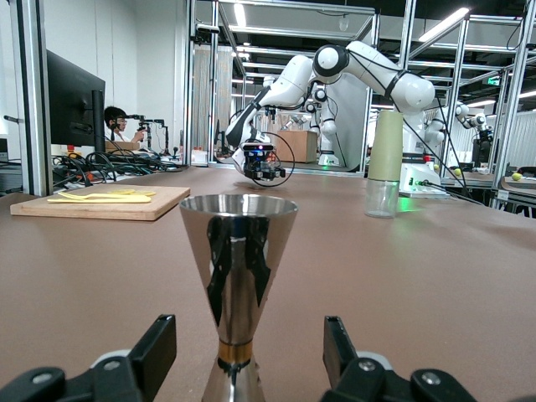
- Where is the steel jigger at (238,276) left-right relative to the gripper fingers, and how far in centimeters? Positive means right.
= -0.1
- What's the gripper-frame vertical offset between the gripper's line and the steel jigger at (238,276) in centimeters? Count up as positive.
= 4.1
- Work out how far the steel jigger at (238,276) is from the camera's viewpoint. [centimeters]
= 11.3
